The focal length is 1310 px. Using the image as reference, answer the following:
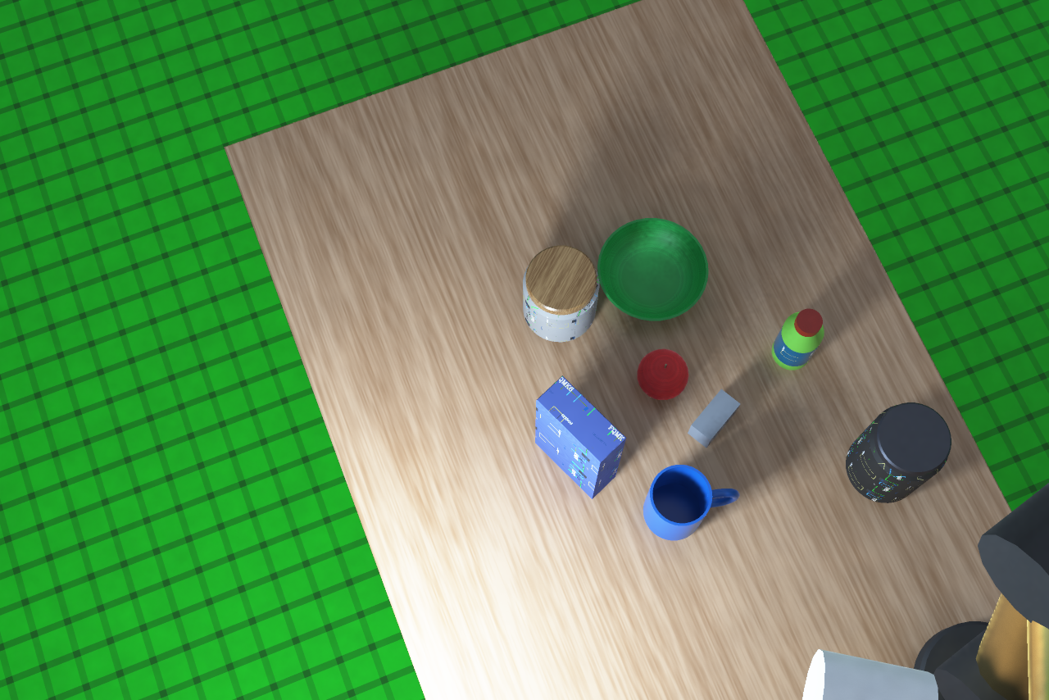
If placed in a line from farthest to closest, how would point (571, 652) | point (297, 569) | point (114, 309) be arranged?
point (114, 309) > point (297, 569) > point (571, 652)

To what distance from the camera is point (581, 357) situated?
160.1 centimetres

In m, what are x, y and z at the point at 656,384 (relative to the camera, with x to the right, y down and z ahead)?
(0.155, 0.041, 1.538)

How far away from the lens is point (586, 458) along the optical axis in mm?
1408

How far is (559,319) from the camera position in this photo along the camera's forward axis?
152.5 centimetres

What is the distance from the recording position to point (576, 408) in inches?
54.74

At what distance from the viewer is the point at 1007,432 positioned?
2335 mm

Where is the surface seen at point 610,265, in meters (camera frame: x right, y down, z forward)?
(0.106, -0.105, 1.622)

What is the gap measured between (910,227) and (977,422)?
38.7 cm

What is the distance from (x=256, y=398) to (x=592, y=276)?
1.02 metres

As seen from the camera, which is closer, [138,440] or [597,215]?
[597,215]

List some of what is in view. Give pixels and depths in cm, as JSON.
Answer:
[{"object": "bottle", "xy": [798, 339], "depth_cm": 151.3}, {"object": "bowl", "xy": [652, 269], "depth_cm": 163.3}]

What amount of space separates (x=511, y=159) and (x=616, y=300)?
0.24 meters

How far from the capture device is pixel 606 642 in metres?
1.49

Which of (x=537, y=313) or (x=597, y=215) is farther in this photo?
(x=597, y=215)

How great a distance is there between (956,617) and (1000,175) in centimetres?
125.0

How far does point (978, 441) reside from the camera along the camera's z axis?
2.33m

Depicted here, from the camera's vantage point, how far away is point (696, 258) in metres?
1.62
